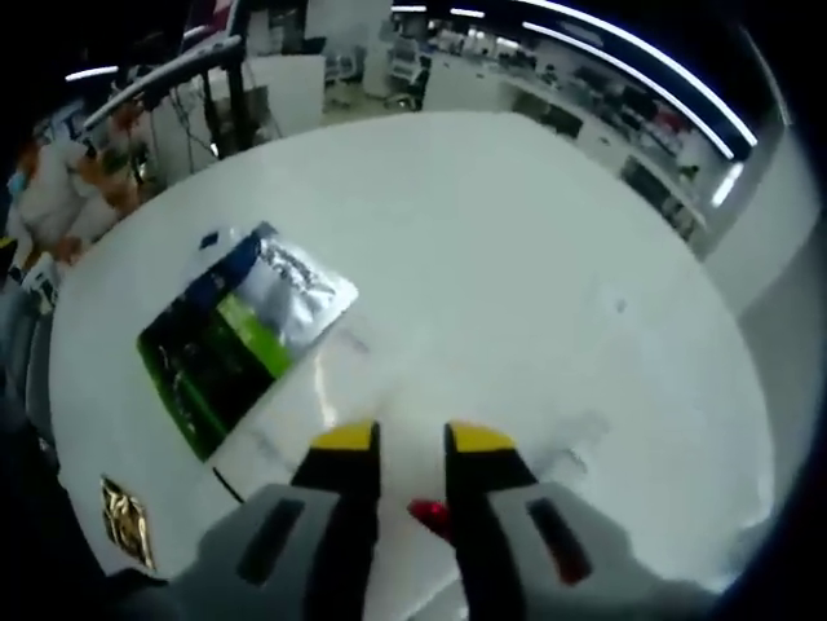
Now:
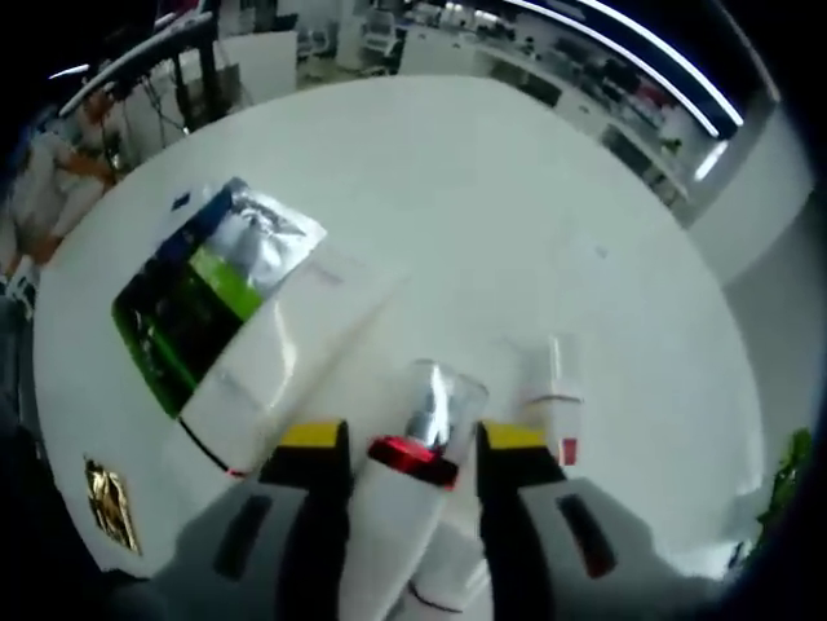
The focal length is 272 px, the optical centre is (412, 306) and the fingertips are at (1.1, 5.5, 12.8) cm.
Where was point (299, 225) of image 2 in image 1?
[330, 283]
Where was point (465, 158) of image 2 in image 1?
[490, 208]
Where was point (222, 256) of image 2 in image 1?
[253, 308]
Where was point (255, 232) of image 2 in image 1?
[286, 286]
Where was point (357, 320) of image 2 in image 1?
[386, 388]
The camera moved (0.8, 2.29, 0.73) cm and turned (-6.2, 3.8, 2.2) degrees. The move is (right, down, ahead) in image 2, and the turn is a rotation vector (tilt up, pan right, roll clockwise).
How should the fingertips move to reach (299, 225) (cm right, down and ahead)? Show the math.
Match in image 1: (330, 283)
Lens distortion: too large to triangulate
Estimated depth ≈ 17.5 cm
Right of the camera ≈ -8.1 cm
Down from the camera ≈ -5.7 cm
Offset = (right, down, depth) − fingertips = (-8.1, -5.7, 17.5) − (1.1, 5.5, 12.8) = (-9.2, -11.2, 4.7) cm
If I closed now, would that point be between the fingertips? no
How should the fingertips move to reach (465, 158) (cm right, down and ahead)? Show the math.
Match in image 1: (490, 208)
Lens distortion: too large to triangulate
Estimated depth ≈ 26.4 cm
Right of the camera ≈ 5.8 cm
Down from the camera ≈ -16.3 cm
Offset = (right, down, depth) − fingertips = (5.8, -16.3, 26.4) − (1.1, 5.5, 12.8) = (4.7, -21.8, 13.6) cm
If I closed now, would that point be between the fingertips? no
